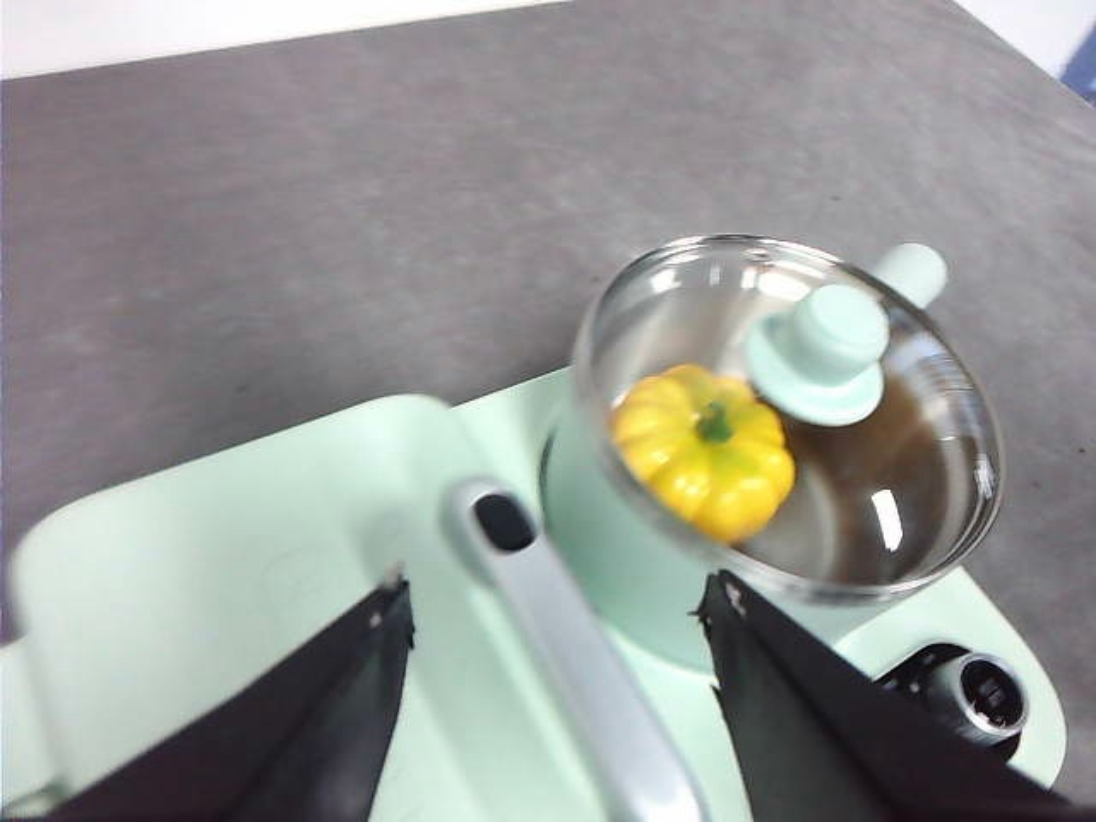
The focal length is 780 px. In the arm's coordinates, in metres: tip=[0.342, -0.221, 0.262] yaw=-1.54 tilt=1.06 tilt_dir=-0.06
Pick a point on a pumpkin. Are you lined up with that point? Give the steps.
Pumpkin: pixel (704, 449)
Where the gripper would land if lowered straight down: (489, 794)
Gap right in the image ≈ 0.078 m
Gap up in the image ≈ 0.126 m
Image right, in the arm's axes = (cos(yaw), sin(yaw)) = (cos(-1.54), sin(-1.54)) = (0.031, -1.000)
Image up, in the arm's axes = (-sin(yaw), cos(yaw)) = (1.000, 0.031)
Move = gap right × image right + gap up × image up = 0.078 × (0.031, -1.000) + 0.126 × (1.000, 0.031) = (0.128, -0.074) m
Goal = tip + move = (0.342, -0.221) + (0.128, -0.074) = (0.470, -0.295) m
Length of the move = √(0.128² + (-0.074)²) = 0.148 m
Lined up (within 0.02 m)? 0.148 ≥ 0.02, so no
